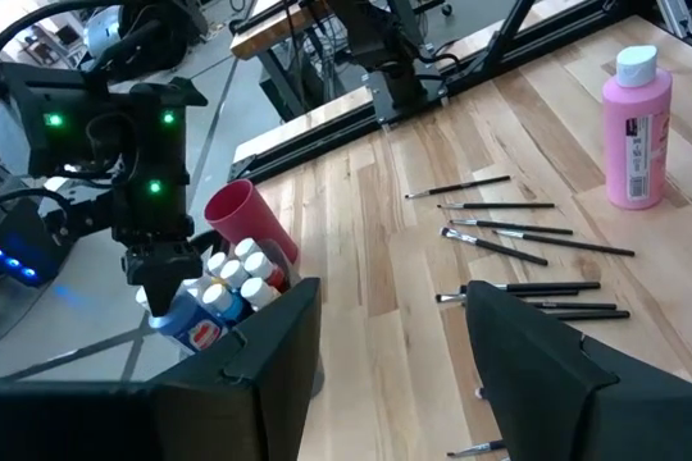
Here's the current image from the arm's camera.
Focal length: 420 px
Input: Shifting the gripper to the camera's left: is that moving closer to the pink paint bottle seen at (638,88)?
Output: No.
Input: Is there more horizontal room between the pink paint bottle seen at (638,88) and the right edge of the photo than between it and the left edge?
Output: No.
